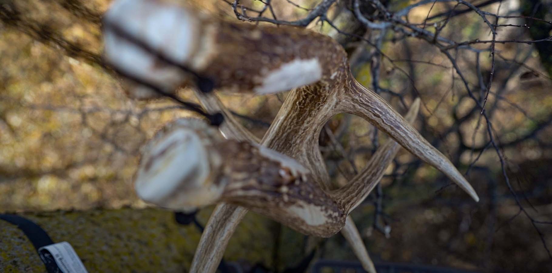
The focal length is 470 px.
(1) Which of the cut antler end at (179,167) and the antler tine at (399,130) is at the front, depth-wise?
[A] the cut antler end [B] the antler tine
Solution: [A]
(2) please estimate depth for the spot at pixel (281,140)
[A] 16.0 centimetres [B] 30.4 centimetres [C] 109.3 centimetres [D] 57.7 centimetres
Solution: [B]
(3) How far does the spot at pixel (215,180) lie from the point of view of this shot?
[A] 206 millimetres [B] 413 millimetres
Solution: [A]
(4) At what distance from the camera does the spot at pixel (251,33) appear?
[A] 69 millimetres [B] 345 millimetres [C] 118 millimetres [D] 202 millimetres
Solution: [D]
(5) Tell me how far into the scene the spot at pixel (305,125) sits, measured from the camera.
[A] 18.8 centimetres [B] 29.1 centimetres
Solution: [B]
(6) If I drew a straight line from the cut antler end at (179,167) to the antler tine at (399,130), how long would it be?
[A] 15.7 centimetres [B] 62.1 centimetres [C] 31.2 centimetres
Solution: [A]
